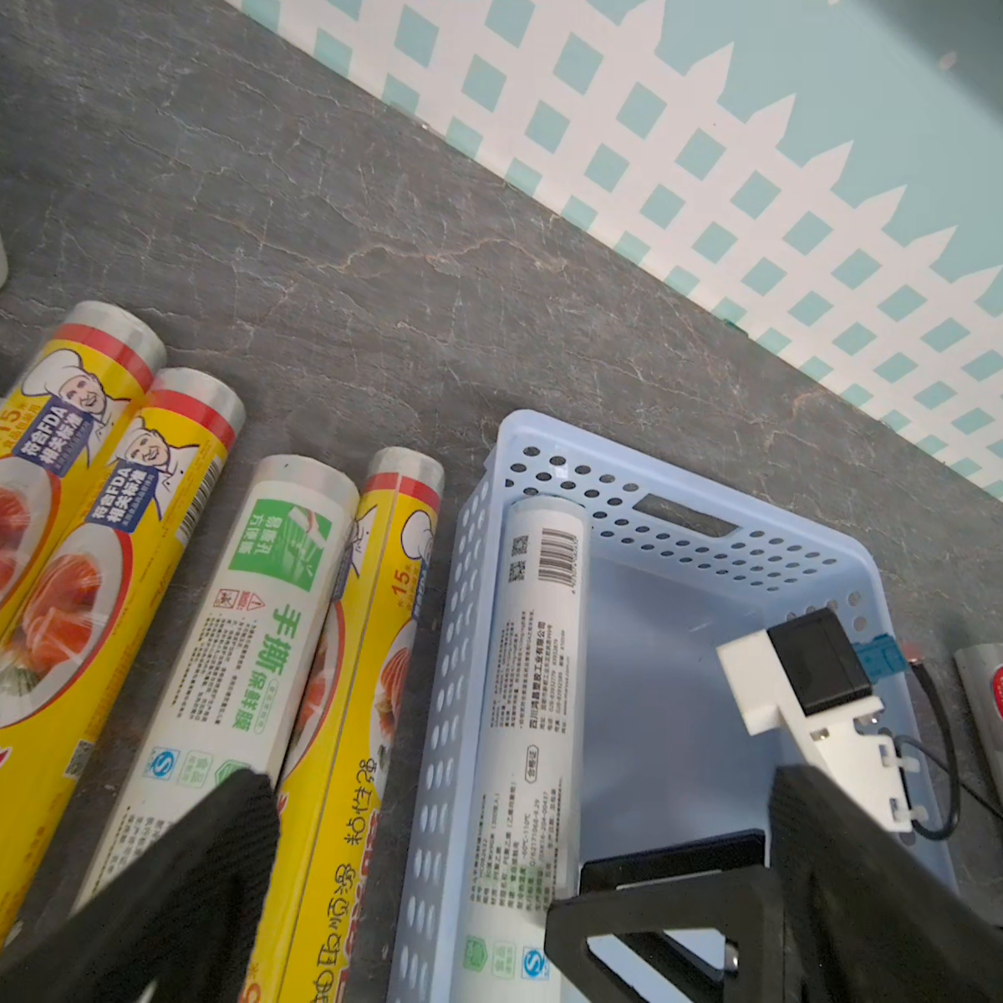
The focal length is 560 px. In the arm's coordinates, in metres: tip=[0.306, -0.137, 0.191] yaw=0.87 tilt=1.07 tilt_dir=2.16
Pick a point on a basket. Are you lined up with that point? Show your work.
Basket: at (710, 566)
Spot straight below the gripper: (344, 826)
Offset right in the image ≈ 0.210 m
Offset up in the image ≈ 0.134 m
Image right, in the arm's axes = (cos(yaw), sin(yaw)) = (cos(0.87), sin(0.87)) = (0.645, 0.764)
Image up, in the arm's axes = (-sin(yaw), cos(yaw)) = (-0.764, 0.645)
Move = offset right × image right + offset up × image up = 0.210 × (0.645, 0.764) + 0.134 × (-0.764, 0.645) = (0.033, 0.247) m
Target = tip + move = (0.306, -0.137) + (0.033, 0.247) = (0.339, 0.110) m
Length of the move = √(0.033² + 0.247²) = 0.249 m
Lined up (within 0.02 m)? 0.249 ≥ 0.02, so no
